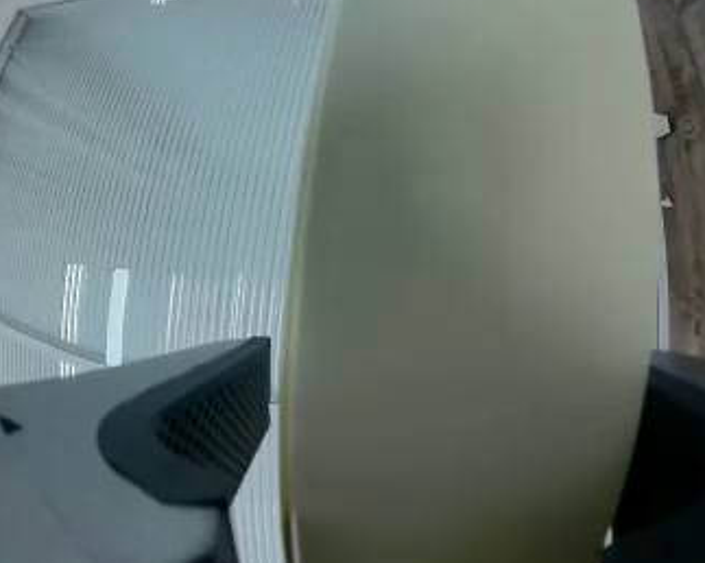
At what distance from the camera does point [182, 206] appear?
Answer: ~76.8 centimetres
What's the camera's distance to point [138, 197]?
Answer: ~77.4 centimetres
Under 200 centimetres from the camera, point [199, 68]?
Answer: Yes
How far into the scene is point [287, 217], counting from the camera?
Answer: ~75.4 centimetres
